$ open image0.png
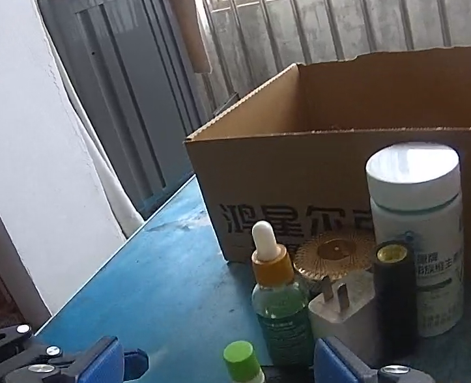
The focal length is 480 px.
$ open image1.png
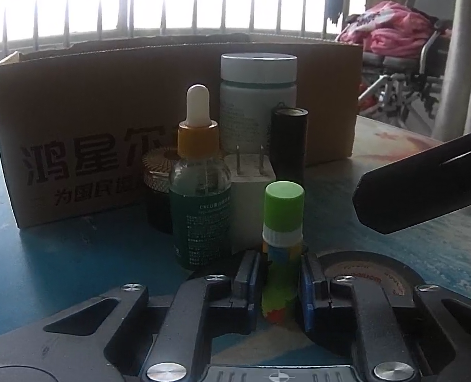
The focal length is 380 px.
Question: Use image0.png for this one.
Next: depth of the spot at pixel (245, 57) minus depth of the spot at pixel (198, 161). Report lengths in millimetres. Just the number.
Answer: 1810

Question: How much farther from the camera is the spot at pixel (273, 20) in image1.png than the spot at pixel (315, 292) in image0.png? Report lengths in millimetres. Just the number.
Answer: 1415

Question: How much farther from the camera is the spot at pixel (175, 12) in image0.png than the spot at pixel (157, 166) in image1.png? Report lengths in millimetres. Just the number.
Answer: 1217

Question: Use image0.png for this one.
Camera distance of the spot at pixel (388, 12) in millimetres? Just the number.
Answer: 1731

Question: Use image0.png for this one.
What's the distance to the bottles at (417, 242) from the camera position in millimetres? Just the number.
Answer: 241

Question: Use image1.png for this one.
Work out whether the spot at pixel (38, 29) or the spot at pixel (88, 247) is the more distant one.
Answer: spot at pixel (38, 29)

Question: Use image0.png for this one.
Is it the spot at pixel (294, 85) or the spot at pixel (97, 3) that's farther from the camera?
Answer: spot at pixel (97, 3)

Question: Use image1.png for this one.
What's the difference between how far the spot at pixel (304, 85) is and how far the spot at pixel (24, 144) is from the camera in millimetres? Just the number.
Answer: 76

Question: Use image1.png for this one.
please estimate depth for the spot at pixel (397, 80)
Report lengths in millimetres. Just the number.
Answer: 1110

